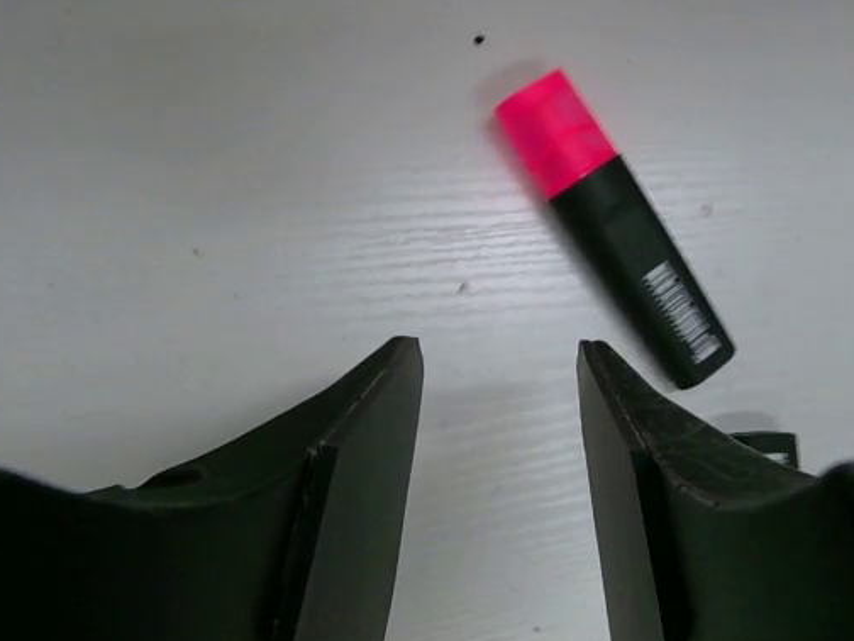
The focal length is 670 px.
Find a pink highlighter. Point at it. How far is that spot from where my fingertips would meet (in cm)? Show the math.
Where the fingertips would meet: pixel (497, 351), depth ~ 14.9 cm
Pink highlighter: pixel (588, 183), depth ~ 19.6 cm
Ahead = object depth - fingertip depth = 19.6 - 14.9 = 4.7 cm
Right of the fingertips ~ 2.5 cm
Down from the fingertips ~ -4.4 cm
Distance = sqrt(ahead**2 + right**2 + down**2) = sqrt(4.7**2 + 2.5**2 + (-4.4)**2) = 6.9 cm
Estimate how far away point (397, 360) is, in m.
0.126
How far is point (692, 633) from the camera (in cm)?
6.3
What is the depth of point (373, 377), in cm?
11.6
